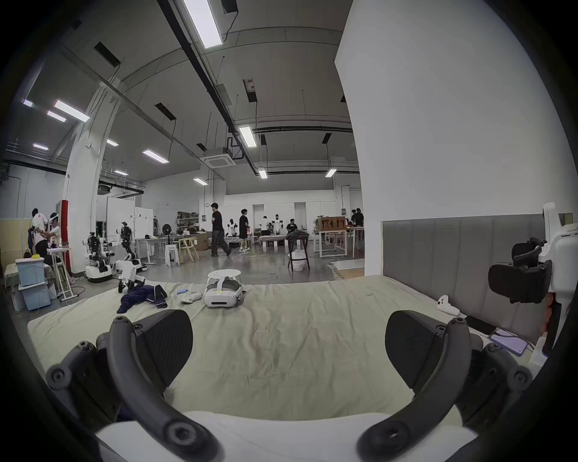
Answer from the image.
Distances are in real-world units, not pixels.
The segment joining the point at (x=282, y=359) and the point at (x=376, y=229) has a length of 126.4 centimetres.
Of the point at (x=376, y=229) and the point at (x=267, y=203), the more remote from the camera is the point at (x=267, y=203).
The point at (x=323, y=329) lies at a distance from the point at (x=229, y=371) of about 34.2 centimetres.
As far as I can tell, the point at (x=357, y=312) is 62.4 centimetres from the camera.
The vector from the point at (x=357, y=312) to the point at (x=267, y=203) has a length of 724.2 centimetres.
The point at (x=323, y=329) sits 53.2 centimetres from the camera.
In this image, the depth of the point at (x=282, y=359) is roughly 39.2 centimetres.
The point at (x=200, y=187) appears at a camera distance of 758.3 centimetres.
